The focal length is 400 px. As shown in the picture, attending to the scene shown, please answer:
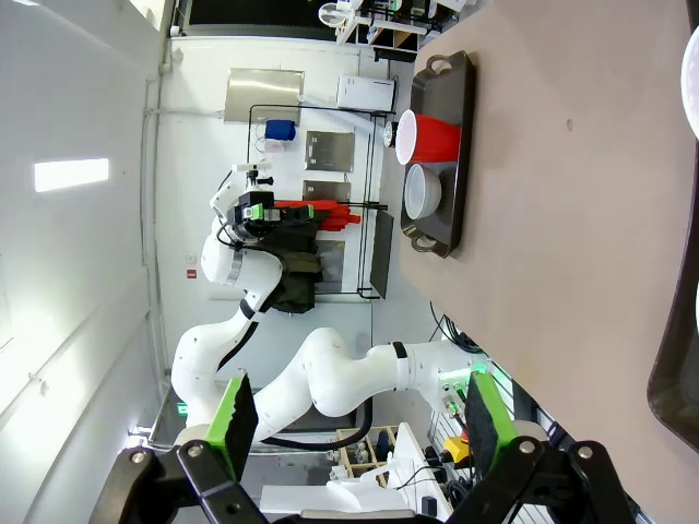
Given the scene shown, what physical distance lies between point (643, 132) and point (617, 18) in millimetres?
135

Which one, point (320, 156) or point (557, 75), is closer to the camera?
point (557, 75)

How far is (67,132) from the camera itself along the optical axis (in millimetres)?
2512

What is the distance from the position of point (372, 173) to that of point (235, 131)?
5.525 feet

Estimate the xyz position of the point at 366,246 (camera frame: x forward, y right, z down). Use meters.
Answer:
(4.827, 0.283, -0.334)

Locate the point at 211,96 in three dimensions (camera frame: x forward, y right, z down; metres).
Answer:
(4.182, -1.542, -2.072)

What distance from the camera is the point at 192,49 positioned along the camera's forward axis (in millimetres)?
4034

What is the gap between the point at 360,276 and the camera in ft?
16.107

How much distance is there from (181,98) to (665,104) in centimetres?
486.8

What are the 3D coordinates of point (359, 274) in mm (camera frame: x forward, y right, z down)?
(4904, 206, 11)

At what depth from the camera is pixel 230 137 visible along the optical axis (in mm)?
4316

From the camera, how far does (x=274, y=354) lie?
16.643 feet

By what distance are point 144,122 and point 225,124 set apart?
952 mm

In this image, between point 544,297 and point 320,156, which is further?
point 320,156

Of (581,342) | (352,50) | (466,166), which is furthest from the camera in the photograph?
(352,50)

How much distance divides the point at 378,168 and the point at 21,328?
155.68 inches

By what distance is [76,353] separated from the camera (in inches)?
108.46

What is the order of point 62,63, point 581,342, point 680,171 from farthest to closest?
point 62,63, point 581,342, point 680,171

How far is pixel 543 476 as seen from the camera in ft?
0.263

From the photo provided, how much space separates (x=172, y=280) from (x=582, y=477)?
500.7cm

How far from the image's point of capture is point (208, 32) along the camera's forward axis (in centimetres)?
407.5

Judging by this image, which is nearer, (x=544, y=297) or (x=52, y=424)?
(x=544, y=297)

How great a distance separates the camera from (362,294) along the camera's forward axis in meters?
4.944
